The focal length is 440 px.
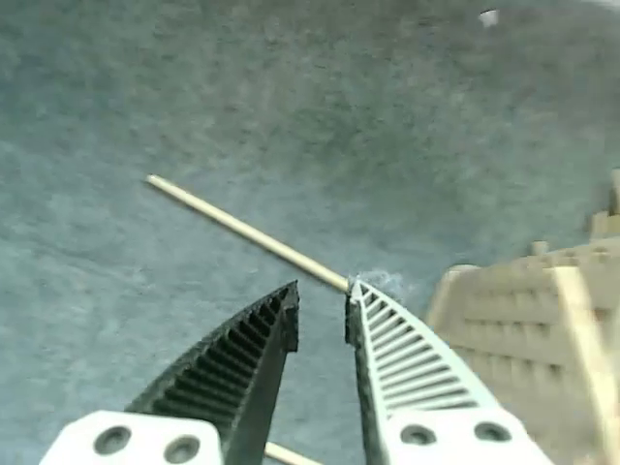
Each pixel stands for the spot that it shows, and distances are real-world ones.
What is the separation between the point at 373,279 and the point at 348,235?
1.28 inches

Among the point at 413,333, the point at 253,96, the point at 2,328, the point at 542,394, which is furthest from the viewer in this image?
the point at 253,96

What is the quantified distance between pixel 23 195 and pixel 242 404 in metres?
0.240

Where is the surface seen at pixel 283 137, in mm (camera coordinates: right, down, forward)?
(-18, -63, 290)

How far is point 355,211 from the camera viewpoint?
288 millimetres

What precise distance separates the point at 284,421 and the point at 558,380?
164mm

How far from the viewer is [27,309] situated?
25.1 cm

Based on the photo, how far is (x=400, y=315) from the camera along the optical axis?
11.3cm

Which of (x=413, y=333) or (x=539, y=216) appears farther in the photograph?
(x=539, y=216)

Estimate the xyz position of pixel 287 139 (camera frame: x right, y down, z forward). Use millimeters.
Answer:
(-16, -61, 290)

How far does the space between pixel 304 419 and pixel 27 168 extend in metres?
0.225

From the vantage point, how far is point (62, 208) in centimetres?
26.3

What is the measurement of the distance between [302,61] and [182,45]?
80mm

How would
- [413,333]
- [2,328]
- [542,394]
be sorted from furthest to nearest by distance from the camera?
[2,328]
[542,394]
[413,333]

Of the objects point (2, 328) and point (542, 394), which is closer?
point (542, 394)

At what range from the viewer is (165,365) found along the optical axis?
0.256 meters

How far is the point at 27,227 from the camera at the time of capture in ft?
0.848

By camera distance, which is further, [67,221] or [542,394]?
[67,221]

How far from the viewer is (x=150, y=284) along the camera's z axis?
262 mm

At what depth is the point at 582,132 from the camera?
32.3 centimetres

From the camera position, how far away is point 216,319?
0.264 m

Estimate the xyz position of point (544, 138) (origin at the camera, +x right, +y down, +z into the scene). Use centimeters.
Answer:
(16.9, -6.8, 31.8)

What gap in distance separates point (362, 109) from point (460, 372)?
238 mm
